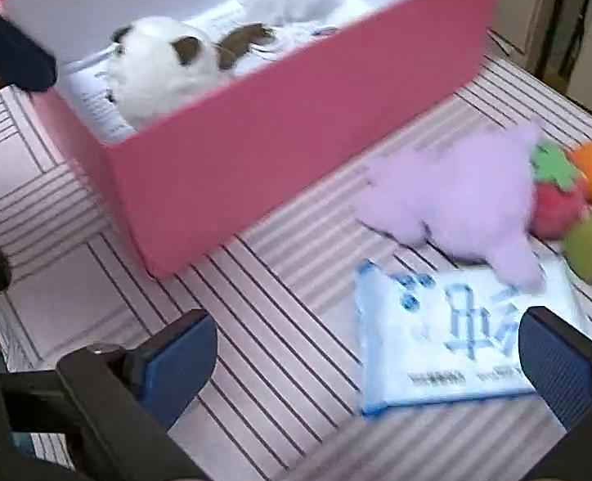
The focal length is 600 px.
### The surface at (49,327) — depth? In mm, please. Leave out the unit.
326

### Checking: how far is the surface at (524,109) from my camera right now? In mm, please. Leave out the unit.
420

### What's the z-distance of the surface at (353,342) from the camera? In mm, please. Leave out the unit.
319

